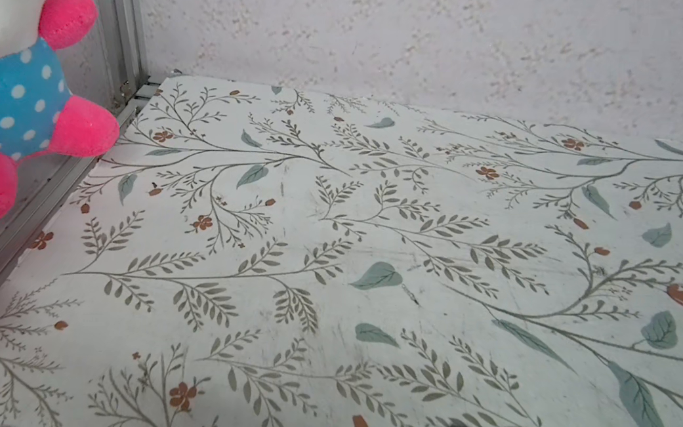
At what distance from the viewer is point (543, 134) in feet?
1.348

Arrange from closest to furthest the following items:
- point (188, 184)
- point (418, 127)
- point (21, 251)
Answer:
point (21, 251)
point (188, 184)
point (418, 127)

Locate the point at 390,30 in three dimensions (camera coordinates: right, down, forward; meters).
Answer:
(0.040, -0.155, 0.412)

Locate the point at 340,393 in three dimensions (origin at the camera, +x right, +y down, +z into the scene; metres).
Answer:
(-0.003, 0.081, 0.218)

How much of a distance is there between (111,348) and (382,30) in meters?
0.337

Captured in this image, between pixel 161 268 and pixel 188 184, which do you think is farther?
pixel 188 184

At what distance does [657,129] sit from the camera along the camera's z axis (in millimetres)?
450

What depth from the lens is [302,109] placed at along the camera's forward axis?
0.388 m

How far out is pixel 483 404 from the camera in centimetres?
23.2

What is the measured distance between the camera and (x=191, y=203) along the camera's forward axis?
11.23 inches

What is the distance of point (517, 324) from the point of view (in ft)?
0.884

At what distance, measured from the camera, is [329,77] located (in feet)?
1.439

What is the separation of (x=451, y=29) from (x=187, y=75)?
25.9 cm

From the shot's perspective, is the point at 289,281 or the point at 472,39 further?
the point at 472,39

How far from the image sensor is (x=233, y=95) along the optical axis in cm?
39.3

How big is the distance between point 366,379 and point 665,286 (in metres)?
0.195

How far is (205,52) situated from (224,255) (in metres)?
0.259

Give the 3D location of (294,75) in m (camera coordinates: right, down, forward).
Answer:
(-0.050, -0.131, 0.441)

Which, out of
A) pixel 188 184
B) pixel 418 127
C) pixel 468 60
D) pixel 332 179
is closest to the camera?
pixel 188 184

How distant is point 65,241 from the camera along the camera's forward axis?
24.6 cm

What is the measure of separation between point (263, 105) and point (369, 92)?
0.103 m

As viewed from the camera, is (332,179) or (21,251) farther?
(332,179)

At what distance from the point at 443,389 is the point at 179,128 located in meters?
0.258
